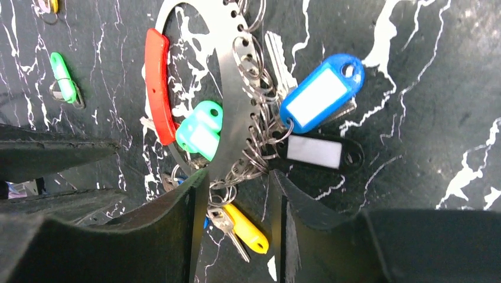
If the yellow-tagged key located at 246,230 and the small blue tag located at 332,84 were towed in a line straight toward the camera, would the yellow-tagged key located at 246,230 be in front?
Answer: No.
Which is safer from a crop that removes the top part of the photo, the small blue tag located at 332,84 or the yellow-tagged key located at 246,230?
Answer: The yellow-tagged key.
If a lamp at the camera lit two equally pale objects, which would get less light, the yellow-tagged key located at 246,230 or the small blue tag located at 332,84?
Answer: The yellow-tagged key.
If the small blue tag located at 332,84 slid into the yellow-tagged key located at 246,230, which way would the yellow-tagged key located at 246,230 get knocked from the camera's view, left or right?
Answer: Left.
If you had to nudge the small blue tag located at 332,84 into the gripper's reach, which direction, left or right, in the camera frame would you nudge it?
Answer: Left.
